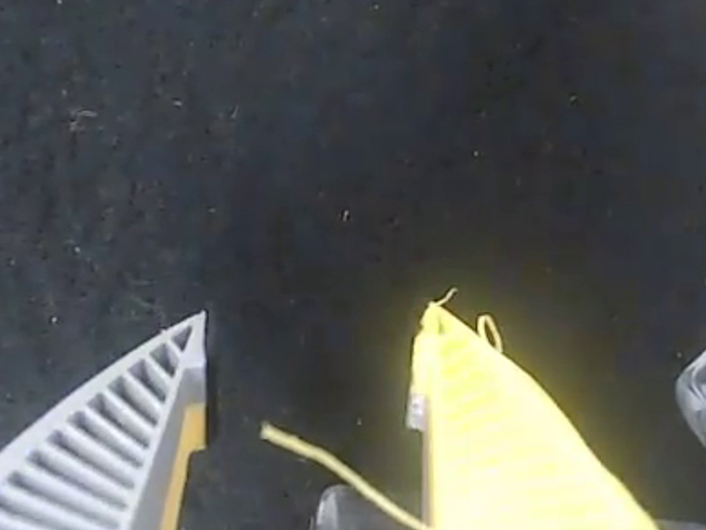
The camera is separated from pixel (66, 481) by 9 cm.
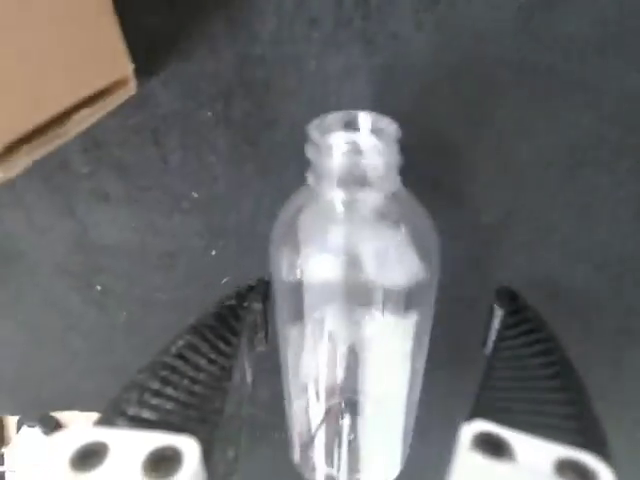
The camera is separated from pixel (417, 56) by 11 cm.
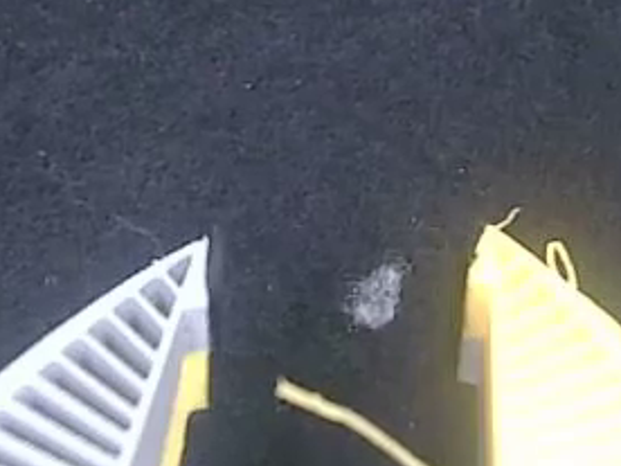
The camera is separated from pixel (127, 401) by 11 cm.
